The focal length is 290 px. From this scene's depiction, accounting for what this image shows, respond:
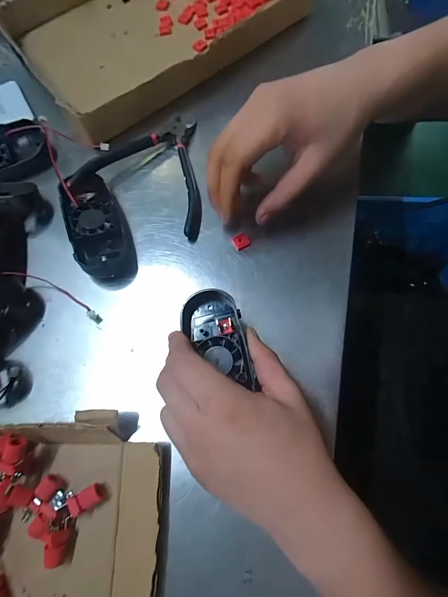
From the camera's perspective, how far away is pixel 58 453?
223 millimetres

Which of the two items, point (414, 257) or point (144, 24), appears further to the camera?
point (414, 257)

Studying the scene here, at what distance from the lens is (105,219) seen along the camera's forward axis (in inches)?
11.66

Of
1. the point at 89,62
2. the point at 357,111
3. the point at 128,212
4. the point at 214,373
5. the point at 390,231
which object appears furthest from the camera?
the point at 390,231

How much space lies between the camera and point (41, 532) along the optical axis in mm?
187

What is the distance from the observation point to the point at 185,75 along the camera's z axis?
1.169ft

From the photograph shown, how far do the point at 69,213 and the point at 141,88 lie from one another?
152mm

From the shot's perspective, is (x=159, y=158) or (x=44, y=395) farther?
(x=159, y=158)

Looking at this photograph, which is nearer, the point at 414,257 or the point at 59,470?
the point at 59,470

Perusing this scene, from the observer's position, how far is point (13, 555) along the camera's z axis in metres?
0.20

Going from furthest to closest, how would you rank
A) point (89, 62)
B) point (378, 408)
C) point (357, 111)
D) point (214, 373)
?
point (378, 408), point (89, 62), point (357, 111), point (214, 373)

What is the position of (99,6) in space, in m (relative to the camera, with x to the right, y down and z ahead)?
(-0.159, -0.364, 0.449)

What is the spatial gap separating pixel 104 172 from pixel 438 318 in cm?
57.8

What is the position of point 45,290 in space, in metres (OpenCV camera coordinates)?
(-0.170, -0.001, 0.289)

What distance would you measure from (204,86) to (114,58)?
13.0 centimetres

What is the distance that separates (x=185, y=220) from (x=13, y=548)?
0.31m

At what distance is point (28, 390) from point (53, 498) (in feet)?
0.32

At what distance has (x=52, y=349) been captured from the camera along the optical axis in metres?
0.27

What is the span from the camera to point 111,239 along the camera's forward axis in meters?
0.29

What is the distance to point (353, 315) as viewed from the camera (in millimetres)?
579

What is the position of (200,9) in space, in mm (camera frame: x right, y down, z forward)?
(-26, -341, 422)

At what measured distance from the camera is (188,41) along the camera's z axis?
409 mm

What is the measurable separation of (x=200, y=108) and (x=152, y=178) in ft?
0.34
